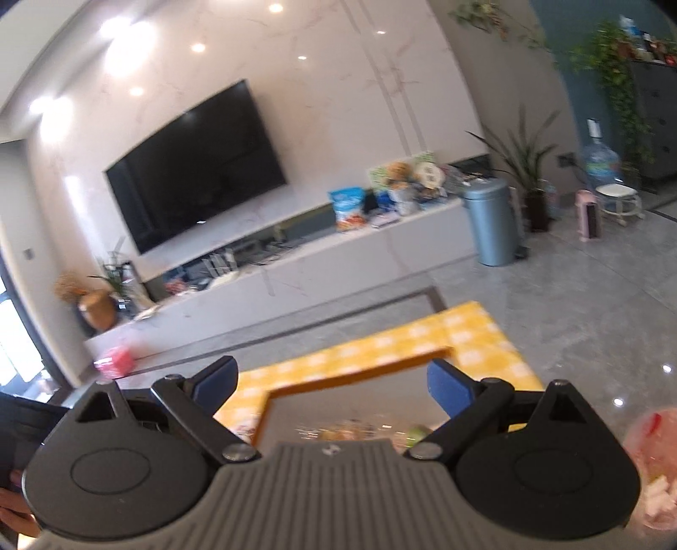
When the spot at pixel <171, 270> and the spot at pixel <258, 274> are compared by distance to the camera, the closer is the spot at pixel <258, 274>.
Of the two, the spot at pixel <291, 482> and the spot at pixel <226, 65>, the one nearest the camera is the spot at pixel <291, 482>.
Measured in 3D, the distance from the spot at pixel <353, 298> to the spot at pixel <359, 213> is 0.48 m.
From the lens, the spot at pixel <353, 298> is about 1.70 m away.
